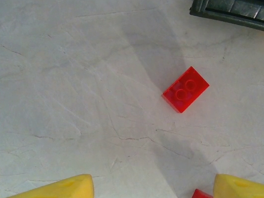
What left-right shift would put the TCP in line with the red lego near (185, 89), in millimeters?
Right by 39 mm.
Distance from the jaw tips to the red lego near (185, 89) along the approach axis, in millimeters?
Approximately 146 mm.
